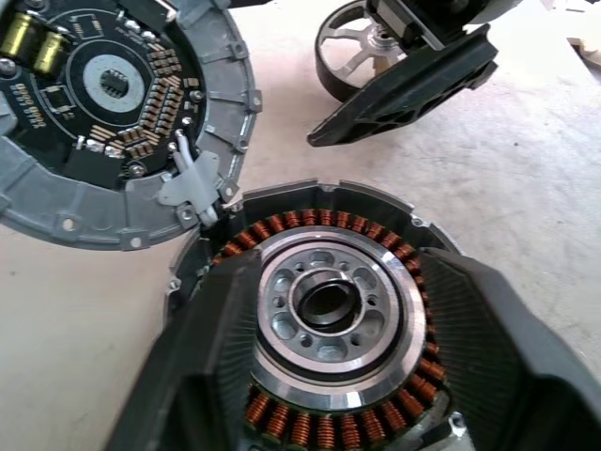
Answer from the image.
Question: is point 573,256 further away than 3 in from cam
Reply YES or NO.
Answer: YES

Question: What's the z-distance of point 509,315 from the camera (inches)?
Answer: 3 in

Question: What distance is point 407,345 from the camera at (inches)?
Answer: 5 in

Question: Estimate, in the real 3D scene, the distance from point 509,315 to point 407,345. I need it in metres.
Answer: 0.05 m

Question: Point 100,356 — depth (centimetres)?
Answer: 12 cm

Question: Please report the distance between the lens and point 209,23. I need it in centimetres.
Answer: 11 cm

